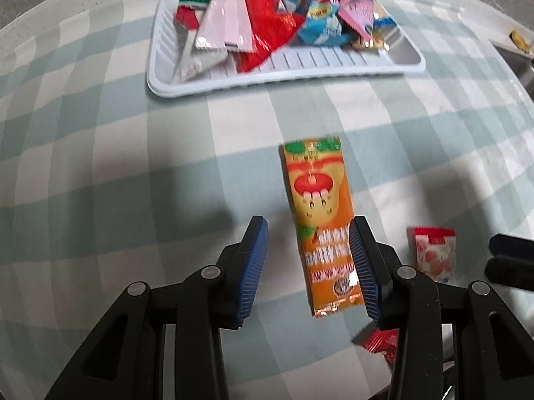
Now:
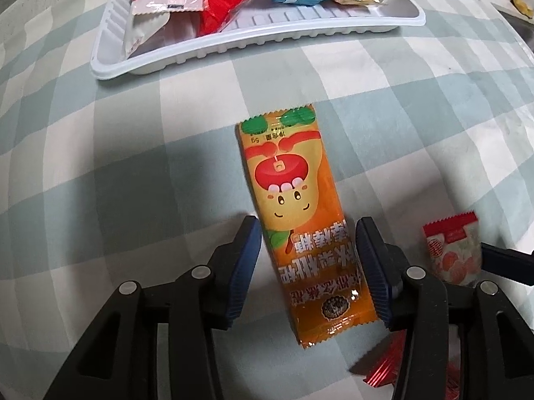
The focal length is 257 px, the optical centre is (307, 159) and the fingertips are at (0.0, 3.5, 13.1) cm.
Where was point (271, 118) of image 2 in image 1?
[308, 144]
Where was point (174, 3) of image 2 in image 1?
[229, 42]
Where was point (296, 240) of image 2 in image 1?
[320, 234]
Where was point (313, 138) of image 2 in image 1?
[338, 162]
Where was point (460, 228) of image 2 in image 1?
[441, 237]
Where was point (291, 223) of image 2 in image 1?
[318, 222]
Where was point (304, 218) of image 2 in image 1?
[327, 218]
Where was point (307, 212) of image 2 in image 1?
[330, 215]
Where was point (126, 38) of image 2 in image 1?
[182, 63]
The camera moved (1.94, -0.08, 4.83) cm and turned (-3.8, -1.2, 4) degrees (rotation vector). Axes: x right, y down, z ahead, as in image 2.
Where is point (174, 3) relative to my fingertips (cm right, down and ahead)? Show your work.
Match in image 1: (229, 42)
Lens distortion: too large to triangulate
Depth by eye ≈ 11.7 cm
Right of the camera ≈ -8.0 cm
Down from the camera ≈ -9.3 cm
Offset = (right, down, depth) - fingertips = (-8.0, -9.3, 11.7) - (0.0, 3.5, 13.1) = (-8.0, -12.8, -1.4) cm
If I closed now, would that point be between the fingertips? no
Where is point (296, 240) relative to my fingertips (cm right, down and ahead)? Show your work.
Match in image 1: (320, 234)
Lens distortion: small
Corrected for the turn = (320, 234) rotated by (3.8, 1.2, -4) degrees = (330, 215)
Disparity in x = 330 - 296 = 34 px
Pixels from centre = 330 - 307 = 23 px
Depth = (focal length * move right - pixels from centre * move ahead) / disparity = (257 * 1.94 - 23 * 4.83) / 34 = (498.58 - 111.09) / 34 = 387.49 / 34 = 11.4 cm
Right of the camera = (x - centre x) * depth / focal length = (296 - 307) * 11.4 / 257 = -0.5 cm
Down from the camera = (y - centre y) * depth / focal length = (240 - 159) * 11.4 / 257 = 3.6 cm
Offset = (right, down, depth) - fingertips = (-0.5, 3.6, 11.4) - (0.0, 3.5, 13.1) = (-0.5, 0.1, -1.7) cm
If I closed now, would that point be between the fingertips? yes
